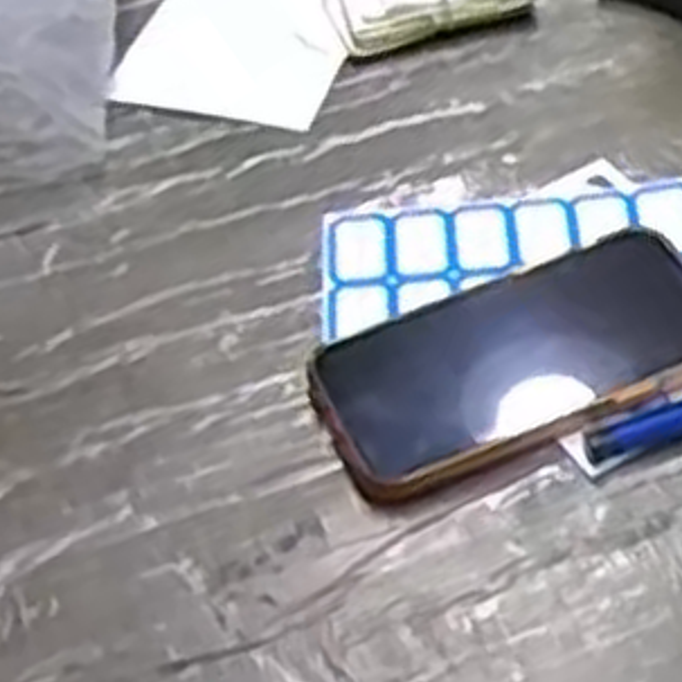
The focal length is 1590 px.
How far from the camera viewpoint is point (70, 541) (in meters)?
0.55

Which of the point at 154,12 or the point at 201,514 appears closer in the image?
the point at 201,514

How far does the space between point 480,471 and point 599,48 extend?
0.26 metres

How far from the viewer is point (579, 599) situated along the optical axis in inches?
20.33

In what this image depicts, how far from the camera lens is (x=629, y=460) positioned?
1.809ft

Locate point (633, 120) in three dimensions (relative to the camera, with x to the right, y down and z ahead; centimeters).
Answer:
(12.6, -9.5, 67.7)

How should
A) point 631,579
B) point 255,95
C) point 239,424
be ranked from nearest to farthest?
point 631,579 → point 239,424 → point 255,95

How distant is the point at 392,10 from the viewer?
73.7cm

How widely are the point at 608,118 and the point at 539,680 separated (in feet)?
0.91

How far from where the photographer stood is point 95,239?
0.66 m

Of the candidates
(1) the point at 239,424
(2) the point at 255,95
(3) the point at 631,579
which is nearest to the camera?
(3) the point at 631,579

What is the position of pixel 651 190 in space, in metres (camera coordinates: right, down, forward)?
(0.126, -0.061, 0.642)

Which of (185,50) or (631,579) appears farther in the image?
(185,50)

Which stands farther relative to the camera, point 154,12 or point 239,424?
point 154,12

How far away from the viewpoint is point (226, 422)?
1.919 feet

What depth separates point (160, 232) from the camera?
2.176 ft

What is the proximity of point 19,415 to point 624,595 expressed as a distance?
0.771ft

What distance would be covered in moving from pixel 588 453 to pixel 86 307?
21.0 centimetres

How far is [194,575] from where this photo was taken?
53.8 centimetres

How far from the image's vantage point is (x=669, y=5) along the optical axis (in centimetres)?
71.8

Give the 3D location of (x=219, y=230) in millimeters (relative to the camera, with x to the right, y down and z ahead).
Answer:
(-51, -46, 657)

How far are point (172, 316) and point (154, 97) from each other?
145 mm

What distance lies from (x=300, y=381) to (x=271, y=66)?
7.78 inches
